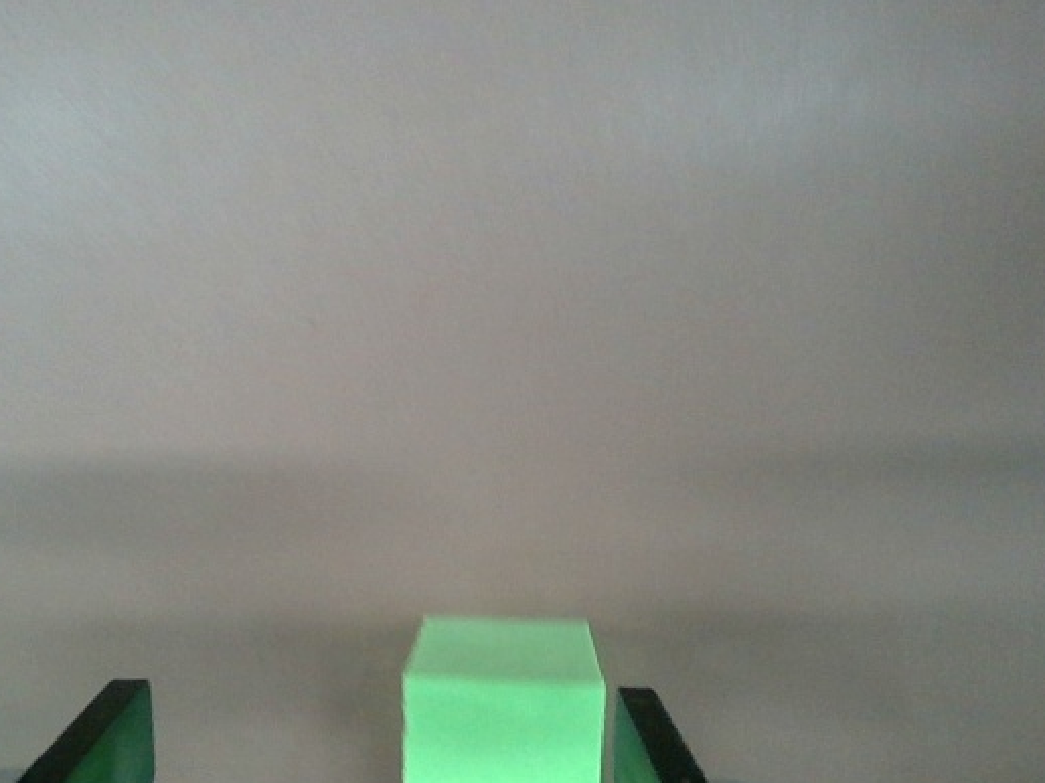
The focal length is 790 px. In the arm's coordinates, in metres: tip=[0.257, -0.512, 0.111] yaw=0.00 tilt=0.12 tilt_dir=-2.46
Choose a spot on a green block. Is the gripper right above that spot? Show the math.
Green block: at (505, 694)
Spot straight below the gripper: (435, 548)
Offset right in the picture ≈ 0.025 m
Offset up in the picture ≈ -0.025 m
Picture right, in the arm's axes = (cos(yaw), sin(yaw)) = (cos(0.00), sin(0.00)) = (1.000, 0.000)
Picture up, in the arm's axes = (-sin(yaw), cos(yaw)) = (0.000, 1.000)
Move = offset right × picture right + offset up × picture up = 0.025 × (1.000, 0.000) + (-0.025) × (0.000, 1.000) = (0.025, -0.025) m
New position = tip + move = (0.257, -0.512) + (0.025, -0.025) = (0.282, -0.537) m
Distance to move = √(0.025² + (-0.025)²) = 0.035 m
Lined up (within 0.02 m)? 0.035 ≥ 0.02, so no
